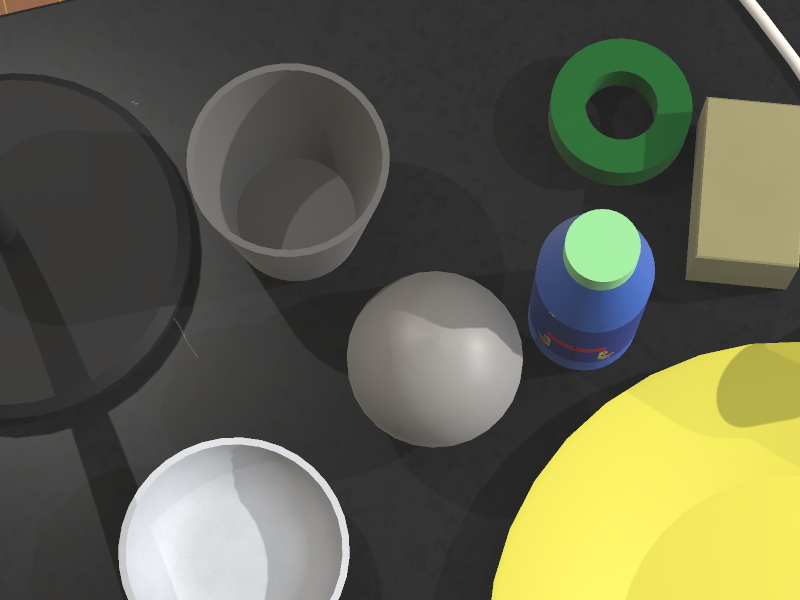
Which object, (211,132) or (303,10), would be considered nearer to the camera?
(211,132)

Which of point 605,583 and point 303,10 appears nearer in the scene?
point 605,583

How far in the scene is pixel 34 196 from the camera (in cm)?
109.9

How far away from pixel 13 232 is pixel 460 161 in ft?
0.66

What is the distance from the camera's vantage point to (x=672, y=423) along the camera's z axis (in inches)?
42.42

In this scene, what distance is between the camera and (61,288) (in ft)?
3.57

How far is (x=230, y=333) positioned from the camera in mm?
1102

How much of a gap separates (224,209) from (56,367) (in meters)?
0.10

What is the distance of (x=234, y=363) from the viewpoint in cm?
109.9

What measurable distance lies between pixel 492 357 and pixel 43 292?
20.2 cm

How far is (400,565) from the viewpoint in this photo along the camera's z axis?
1.08m

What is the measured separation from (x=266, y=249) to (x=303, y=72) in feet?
0.26

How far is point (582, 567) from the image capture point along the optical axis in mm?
1065

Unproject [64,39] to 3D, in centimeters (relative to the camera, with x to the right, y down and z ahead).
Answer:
(-15.2, -11.8, 113.7)

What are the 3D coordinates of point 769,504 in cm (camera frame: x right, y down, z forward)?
(15.9, 8.8, 107.9)

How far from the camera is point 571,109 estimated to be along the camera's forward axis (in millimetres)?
1108
